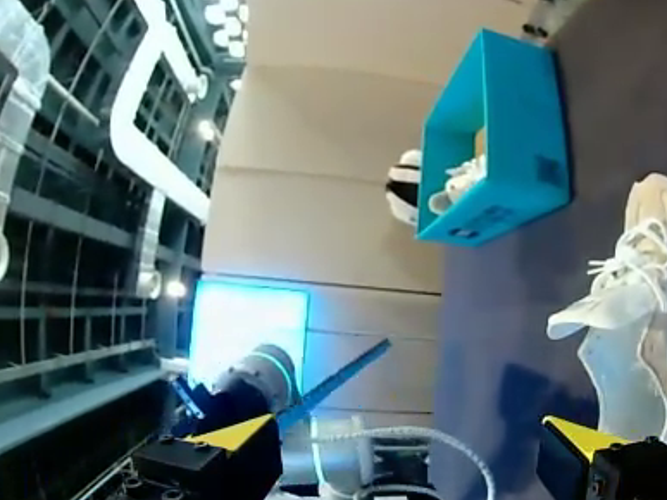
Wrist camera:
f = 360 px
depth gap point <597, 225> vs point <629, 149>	6 centimeters
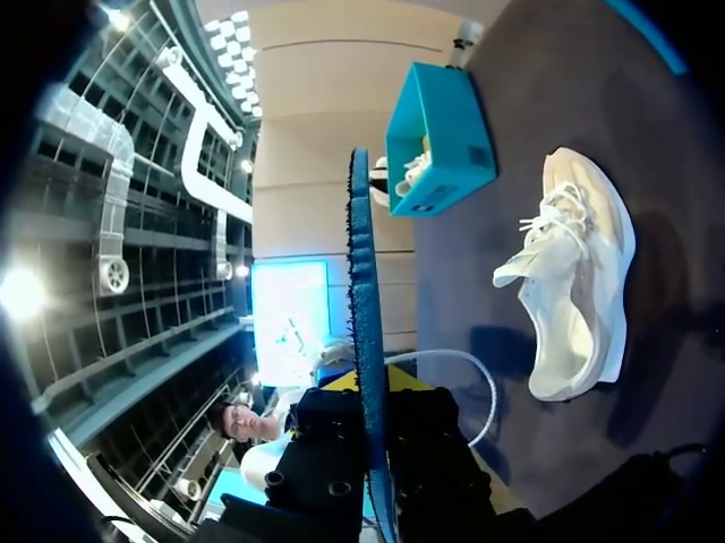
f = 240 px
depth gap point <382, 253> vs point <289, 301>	27 centimeters
